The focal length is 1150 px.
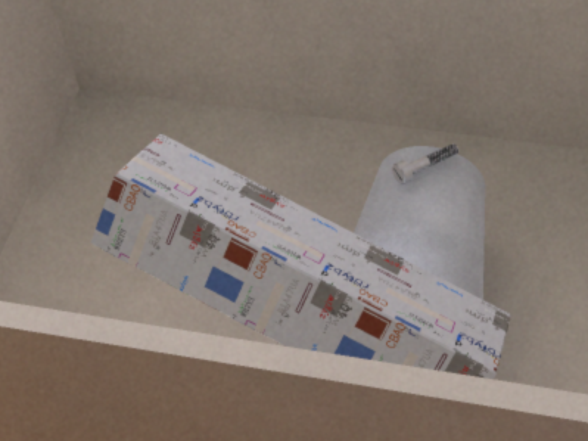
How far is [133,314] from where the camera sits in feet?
2.103

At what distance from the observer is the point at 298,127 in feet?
2.335

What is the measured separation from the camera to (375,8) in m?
0.629

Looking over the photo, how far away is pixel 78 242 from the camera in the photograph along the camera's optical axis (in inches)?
26.54

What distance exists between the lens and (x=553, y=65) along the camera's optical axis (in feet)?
2.074

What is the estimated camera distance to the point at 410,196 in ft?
1.895

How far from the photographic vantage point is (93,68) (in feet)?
2.391

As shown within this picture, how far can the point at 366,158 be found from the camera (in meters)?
0.692

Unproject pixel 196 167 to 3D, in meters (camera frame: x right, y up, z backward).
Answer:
(-0.043, 0.024, -0.511)

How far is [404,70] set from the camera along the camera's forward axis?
0.663 metres

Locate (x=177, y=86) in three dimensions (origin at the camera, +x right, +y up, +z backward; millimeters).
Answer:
(-74, 85, -723)
